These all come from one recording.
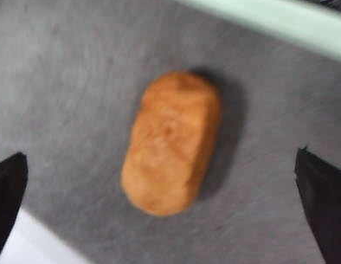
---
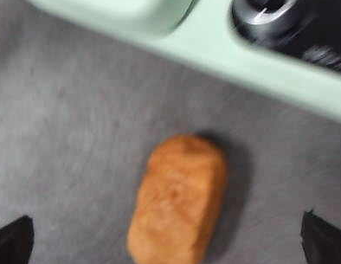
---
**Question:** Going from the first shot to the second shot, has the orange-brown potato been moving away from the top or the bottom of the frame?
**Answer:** the top

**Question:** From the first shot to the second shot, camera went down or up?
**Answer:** up

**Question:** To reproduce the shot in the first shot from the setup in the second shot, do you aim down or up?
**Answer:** down

